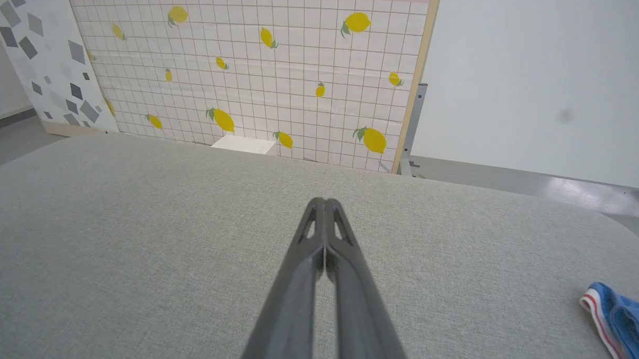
point (467,89) depth (from camera): 36.3 in
camera range to point (587,295): 9.2 in
point (461,158) observed depth: 42.0 in
point (324,141) camera depth: 38.6 in
